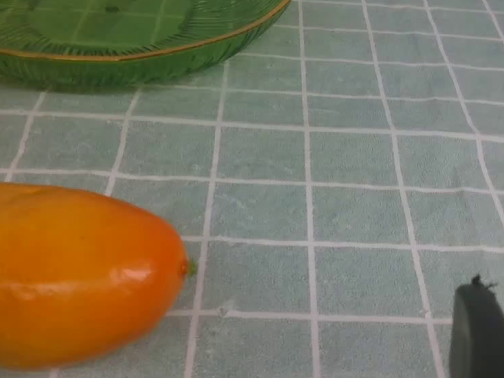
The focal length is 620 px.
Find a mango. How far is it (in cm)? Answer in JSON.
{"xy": [11, 271], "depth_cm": 19.0}
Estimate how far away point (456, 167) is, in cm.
32.5
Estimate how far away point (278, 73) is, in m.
0.376
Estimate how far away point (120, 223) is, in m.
0.211
